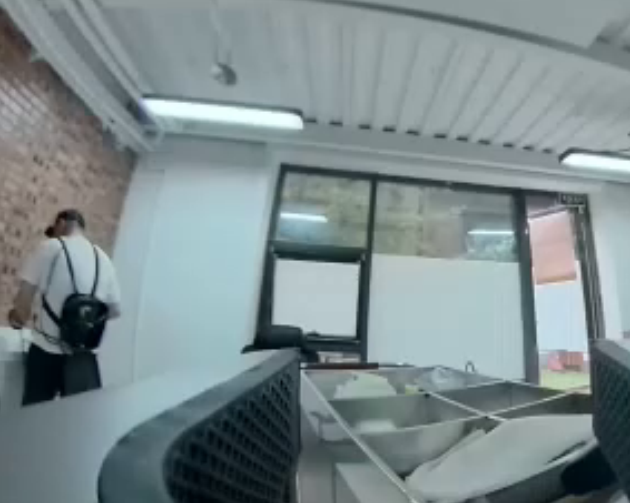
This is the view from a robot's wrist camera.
(1) Depth of the surface at [526, 70] from the viewer?
A: 1.19 metres
B: 1.86 metres
C: 2.91 metres
D: 0.76 metres
Solution: B
(2) The surface at [370, 18] is how far from the camera?
A: 1.57 metres
B: 0.72 metres
Solution: A
(3) Pick the nearer of the surface at [392, 281] and the surface at [274, 96].
A: the surface at [392, 281]
B: the surface at [274, 96]
Solution: B
(4) If I'm looking through this camera, how far away is the surface at [303, 223]?
A: 0.76 metres
B: 1.65 metres
C: 3.60 metres
Solution: C
(5) Any idea how far the surface at [526, 70] is from the surface at [461, 399]?
A: 1.15 metres
B: 4.71 metres
C: 2.33 metres
Solution: C
(6) Give an estimate of the distance between the surface at [274, 96] and the surface at [319, 163].
A: 1.34 metres
B: 1.99 metres
C: 0.90 metres
Solution: C
